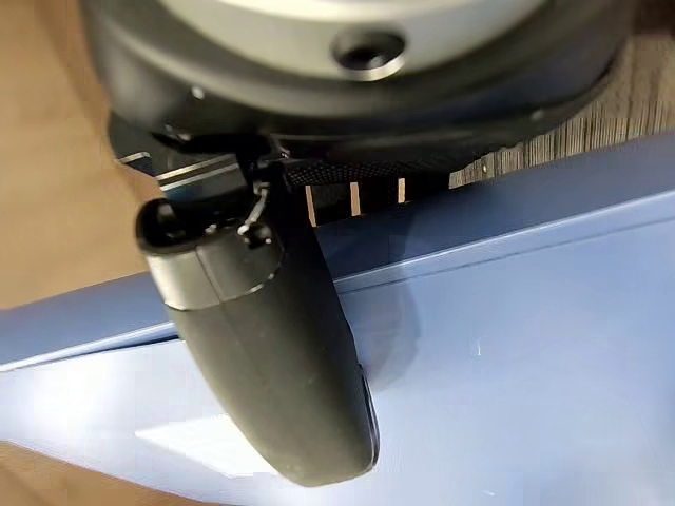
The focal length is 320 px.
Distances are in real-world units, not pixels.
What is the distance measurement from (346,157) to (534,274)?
67 millimetres

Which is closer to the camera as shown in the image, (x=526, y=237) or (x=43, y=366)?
(x=526, y=237)

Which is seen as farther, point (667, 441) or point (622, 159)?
point (667, 441)

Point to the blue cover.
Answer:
[507,349]

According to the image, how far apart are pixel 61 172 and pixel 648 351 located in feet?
2.190

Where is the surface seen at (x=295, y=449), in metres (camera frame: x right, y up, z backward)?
(-0.009, -0.044, -0.075)

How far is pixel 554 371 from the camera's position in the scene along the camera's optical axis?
4.26 inches

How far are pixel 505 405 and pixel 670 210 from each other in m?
0.079

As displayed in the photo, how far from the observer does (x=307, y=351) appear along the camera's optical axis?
0.065 metres

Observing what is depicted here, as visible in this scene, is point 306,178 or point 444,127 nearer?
point 444,127

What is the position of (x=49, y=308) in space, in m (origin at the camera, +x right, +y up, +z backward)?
(-0.125, -0.019, -0.140)

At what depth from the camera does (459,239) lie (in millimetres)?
92

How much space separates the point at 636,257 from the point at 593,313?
0.019m

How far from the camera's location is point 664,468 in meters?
0.142

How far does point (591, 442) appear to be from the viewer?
0.428 feet

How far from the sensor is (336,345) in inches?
2.81

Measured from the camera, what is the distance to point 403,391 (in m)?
0.111

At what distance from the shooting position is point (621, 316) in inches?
3.80
